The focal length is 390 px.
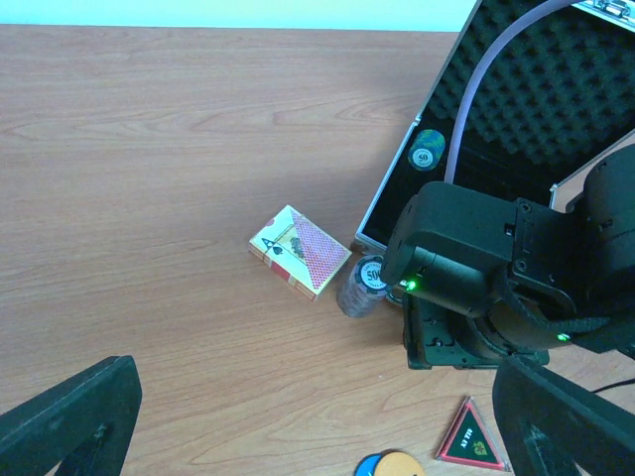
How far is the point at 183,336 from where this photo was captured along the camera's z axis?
365 mm

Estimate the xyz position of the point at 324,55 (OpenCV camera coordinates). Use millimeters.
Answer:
(18, -290, 604)

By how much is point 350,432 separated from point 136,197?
0.328 meters

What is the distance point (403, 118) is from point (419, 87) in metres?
0.082

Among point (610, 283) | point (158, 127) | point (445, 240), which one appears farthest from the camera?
point (158, 127)

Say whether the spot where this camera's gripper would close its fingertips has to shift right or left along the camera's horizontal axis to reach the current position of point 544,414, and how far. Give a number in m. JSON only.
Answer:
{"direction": "right", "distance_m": 0.044}

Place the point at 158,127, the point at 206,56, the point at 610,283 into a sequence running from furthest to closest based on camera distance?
the point at 206,56, the point at 158,127, the point at 610,283

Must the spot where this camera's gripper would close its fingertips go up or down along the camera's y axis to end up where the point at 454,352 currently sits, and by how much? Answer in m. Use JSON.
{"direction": "down", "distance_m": 0.050}

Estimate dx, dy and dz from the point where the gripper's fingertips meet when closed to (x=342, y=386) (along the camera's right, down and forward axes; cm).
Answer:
(2.7, 10.4, 27.2)

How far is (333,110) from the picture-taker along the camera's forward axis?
548 mm

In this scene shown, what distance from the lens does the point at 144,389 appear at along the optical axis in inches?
13.30

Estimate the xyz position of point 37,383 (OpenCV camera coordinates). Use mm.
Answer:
(-235, 121, 326)

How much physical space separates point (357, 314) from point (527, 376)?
318 mm

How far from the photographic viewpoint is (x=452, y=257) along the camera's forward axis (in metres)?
0.203

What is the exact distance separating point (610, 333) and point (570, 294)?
2.3 centimetres

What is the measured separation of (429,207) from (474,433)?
0.274 metres

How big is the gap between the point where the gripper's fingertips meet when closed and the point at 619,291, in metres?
0.142

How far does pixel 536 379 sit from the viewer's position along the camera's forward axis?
7.7 centimetres

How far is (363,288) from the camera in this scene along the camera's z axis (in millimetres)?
346

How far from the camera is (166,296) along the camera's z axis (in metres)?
0.381

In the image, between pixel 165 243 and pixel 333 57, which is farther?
pixel 333 57

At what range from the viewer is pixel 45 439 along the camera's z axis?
0.064m

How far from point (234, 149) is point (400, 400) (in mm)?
342

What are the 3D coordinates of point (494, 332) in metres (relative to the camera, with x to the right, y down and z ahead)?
(0.116, 0.059, 0.246)

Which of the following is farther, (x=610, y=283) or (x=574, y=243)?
(x=574, y=243)

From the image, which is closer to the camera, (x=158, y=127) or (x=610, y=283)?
(x=610, y=283)

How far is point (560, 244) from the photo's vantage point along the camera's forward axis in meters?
0.197
